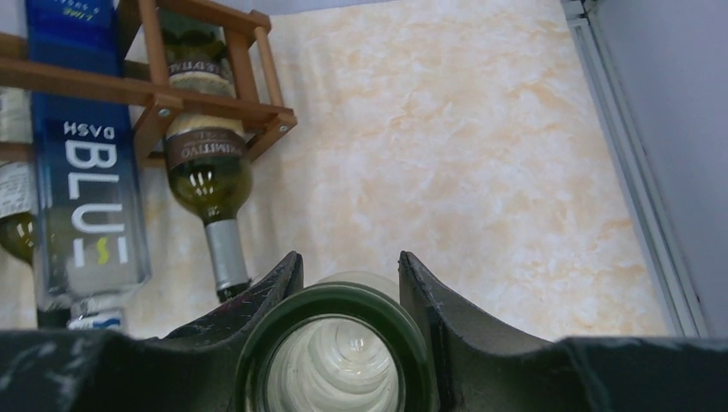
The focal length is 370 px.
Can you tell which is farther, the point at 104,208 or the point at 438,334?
the point at 104,208

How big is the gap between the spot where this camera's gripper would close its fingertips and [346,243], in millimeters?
259

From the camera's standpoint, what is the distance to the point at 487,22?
475 mm

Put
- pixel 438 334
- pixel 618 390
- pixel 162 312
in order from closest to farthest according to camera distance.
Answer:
pixel 618 390 < pixel 438 334 < pixel 162 312

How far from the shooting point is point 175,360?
43mm

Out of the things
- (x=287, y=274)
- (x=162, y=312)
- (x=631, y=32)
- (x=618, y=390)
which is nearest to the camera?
(x=618, y=390)

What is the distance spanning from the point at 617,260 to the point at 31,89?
52.8cm

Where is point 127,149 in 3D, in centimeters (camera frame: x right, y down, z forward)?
(-18.4, -4.6, 28.6)

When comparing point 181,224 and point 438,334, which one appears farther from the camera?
point 181,224

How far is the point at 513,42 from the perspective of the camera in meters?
0.467

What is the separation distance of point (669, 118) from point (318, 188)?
0.419m

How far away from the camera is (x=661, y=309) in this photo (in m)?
0.381

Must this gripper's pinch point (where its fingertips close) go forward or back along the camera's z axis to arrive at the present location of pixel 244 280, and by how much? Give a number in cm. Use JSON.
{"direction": "forward", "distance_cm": 16.8}

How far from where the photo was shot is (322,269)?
401mm

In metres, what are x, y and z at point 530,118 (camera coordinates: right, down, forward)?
(0.199, -0.108, 0.441)

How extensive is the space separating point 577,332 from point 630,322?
0.188 feet

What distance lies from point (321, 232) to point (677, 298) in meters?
0.402

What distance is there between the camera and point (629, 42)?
471 mm

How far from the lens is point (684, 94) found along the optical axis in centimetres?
40.7

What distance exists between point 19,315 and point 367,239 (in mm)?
383

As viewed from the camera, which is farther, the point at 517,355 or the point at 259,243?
the point at 259,243

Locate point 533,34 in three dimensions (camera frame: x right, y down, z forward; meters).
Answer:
(0.216, -0.222, 0.469)

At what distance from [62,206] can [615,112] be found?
568 mm

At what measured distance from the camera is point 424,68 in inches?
18.11

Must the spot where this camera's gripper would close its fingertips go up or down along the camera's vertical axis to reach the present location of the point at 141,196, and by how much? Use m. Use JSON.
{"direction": "up", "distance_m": 0.029}

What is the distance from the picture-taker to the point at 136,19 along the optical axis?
1.053 feet

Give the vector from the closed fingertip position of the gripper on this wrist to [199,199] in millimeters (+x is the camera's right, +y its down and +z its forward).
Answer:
(-140, -28, 173)
